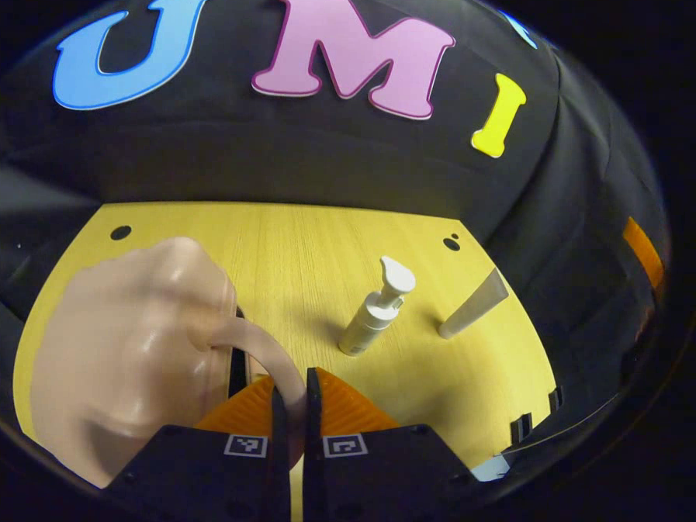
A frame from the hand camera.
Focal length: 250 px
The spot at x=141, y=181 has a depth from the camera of 38.7 centimeters.
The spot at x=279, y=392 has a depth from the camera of 10.2 centimeters.
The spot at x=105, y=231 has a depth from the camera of 37.4 centimeters.
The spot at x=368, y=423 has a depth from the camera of 7.9 centimeters.
